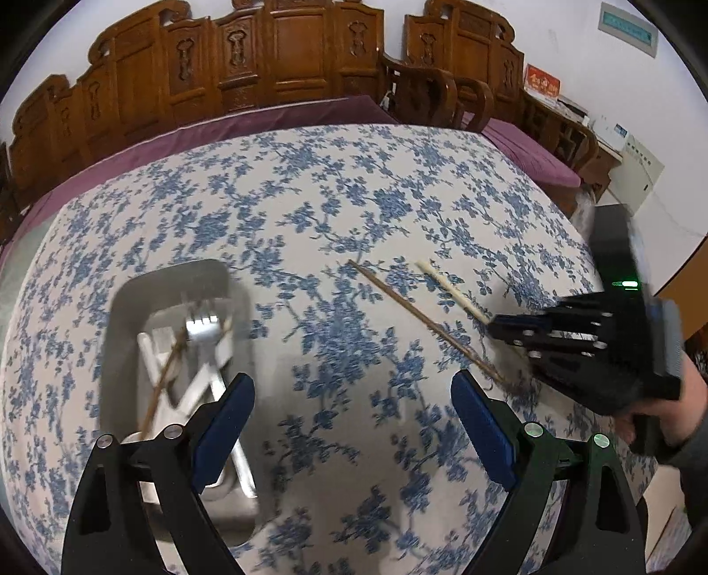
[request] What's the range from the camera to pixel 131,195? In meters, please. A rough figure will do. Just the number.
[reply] 0.34
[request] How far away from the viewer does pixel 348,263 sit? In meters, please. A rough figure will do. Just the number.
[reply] 0.27
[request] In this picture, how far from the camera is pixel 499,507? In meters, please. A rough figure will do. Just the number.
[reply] 0.15
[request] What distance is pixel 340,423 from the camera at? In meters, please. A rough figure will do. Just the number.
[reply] 0.19
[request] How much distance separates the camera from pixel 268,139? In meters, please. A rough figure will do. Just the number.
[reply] 0.43
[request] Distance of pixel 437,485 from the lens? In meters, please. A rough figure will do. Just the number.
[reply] 0.17
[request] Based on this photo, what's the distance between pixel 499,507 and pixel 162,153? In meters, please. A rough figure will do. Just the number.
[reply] 1.11
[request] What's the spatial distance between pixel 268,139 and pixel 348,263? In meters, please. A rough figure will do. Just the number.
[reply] 0.34
